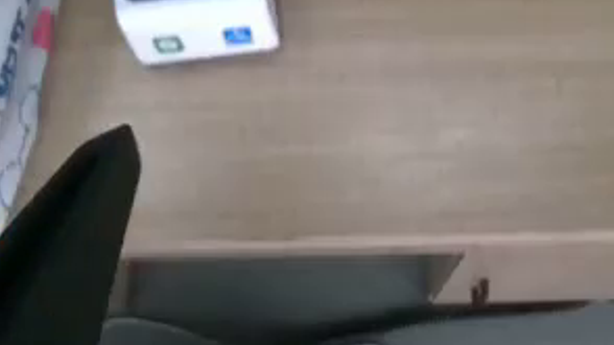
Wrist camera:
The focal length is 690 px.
- I'm checking: the point at (205,216) further than 18 centimetres from the camera? Reply YES or NO.
= YES
- Depth estimate for the point at (579,95), please. (Unit: centimetres) Digits only.
= 42.2
- Is it the point at (539,164) or the point at (207,314) that's closer to the camera?
= point at (539,164)
- what is distance of the point at (276,295) to the camera
(Unit: centimetres) Digits only.
= 111.5
- So is the point at (370,249) further from the camera than 60 centimetres, would you say? Reply YES or NO.
= NO
- what depth is the point at (402,109) at
(Unit: centimetres) Digits only.
= 43.2
